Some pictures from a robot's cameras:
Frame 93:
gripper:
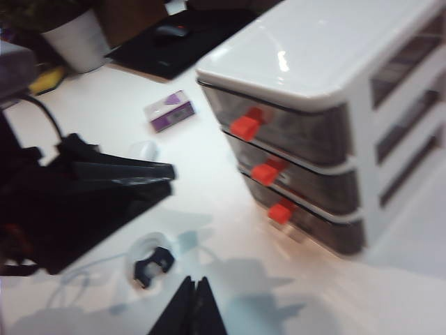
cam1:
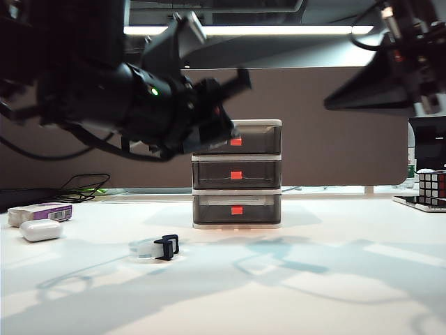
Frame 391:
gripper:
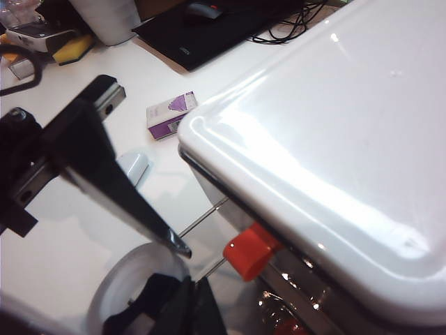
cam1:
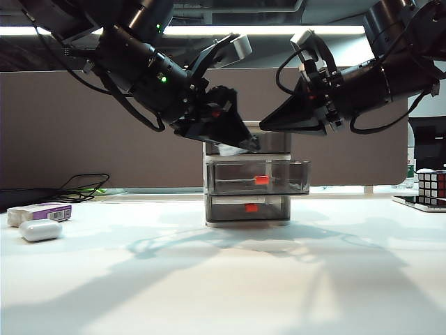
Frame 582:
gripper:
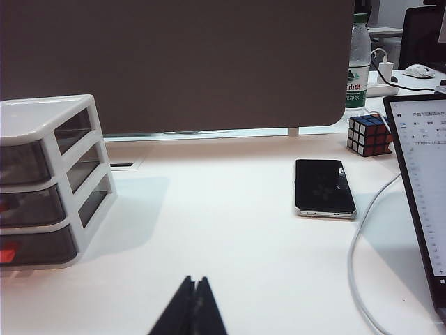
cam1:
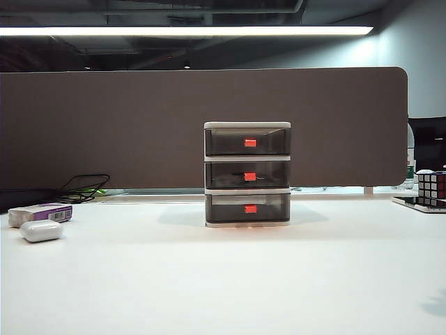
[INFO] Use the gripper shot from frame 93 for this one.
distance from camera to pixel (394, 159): 242 millimeters
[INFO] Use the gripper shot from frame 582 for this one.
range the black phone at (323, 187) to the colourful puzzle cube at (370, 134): 162 millimeters
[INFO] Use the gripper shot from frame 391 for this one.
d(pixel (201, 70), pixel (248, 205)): 499 millimeters
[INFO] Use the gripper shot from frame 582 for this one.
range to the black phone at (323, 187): 461 millimeters
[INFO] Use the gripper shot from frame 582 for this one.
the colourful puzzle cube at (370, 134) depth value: 548 millimeters
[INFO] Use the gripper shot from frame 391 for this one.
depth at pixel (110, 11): 803 millimeters
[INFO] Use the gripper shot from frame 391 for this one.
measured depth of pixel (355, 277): 80 millimeters
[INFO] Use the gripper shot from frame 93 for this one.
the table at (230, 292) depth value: 277 millimeters
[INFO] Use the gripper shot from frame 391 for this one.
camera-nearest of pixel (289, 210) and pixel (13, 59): pixel (289, 210)
